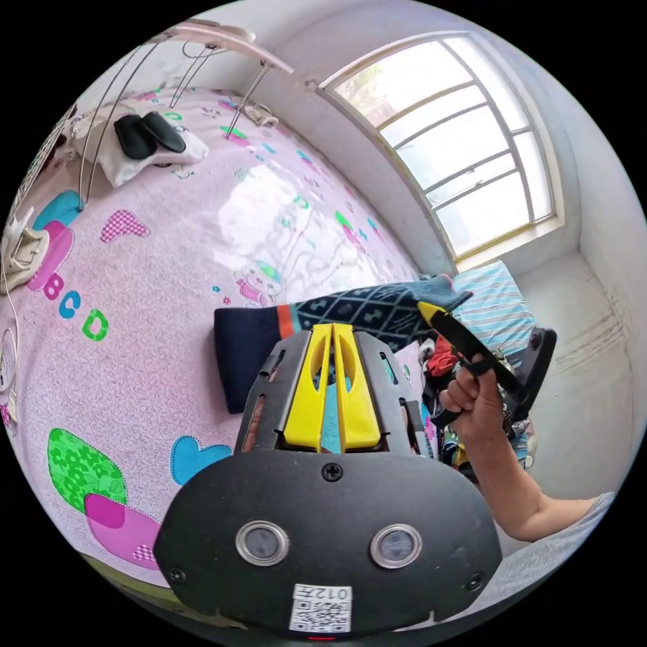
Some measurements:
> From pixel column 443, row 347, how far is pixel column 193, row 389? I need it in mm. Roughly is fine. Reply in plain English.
Estimated: 1138 millimetres.
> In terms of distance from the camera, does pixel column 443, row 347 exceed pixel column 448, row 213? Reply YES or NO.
NO
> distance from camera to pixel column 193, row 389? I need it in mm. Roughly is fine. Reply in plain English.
229 millimetres, roughly.
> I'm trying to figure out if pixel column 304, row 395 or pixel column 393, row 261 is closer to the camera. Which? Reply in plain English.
pixel column 304, row 395
